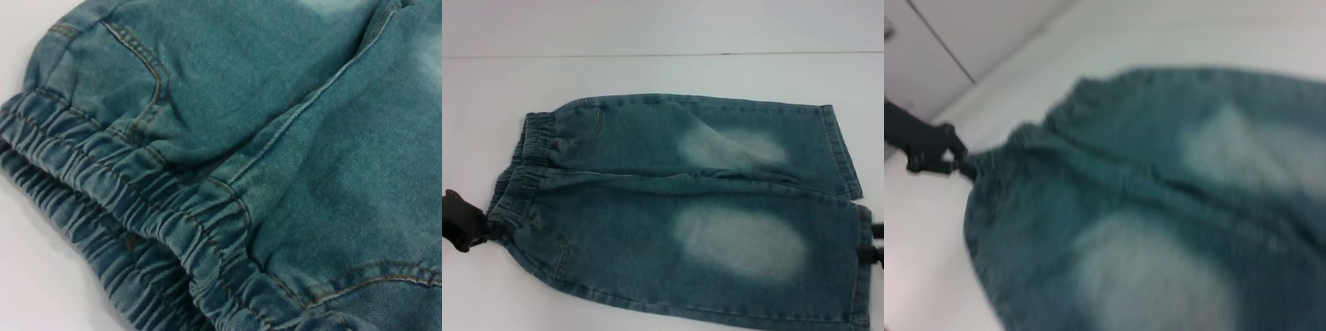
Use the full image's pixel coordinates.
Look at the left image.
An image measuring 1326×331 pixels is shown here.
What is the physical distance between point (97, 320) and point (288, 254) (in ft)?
0.339

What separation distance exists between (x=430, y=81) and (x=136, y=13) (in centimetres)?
22.7

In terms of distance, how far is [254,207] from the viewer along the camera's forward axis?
227 mm

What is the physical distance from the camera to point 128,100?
10.62 inches

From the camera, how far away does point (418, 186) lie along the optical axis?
0.882 feet

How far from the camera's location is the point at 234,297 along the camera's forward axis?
207 mm

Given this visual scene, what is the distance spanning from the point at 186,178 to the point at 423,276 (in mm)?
141

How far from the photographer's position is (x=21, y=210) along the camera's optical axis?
22.5 centimetres

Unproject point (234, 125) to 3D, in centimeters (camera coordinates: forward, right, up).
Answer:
(26.9, 1.2, 2.7)

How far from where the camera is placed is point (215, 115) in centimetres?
27.3

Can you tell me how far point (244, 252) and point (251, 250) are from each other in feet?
0.038

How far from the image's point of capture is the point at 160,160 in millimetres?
238

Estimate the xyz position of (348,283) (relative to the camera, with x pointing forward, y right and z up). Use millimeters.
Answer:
(224, 70, -62)

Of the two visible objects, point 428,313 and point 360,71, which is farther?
point 360,71

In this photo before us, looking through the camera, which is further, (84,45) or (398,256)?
(84,45)

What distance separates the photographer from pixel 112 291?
8.00 inches

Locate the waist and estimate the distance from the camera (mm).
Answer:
(138, 227), 214 mm
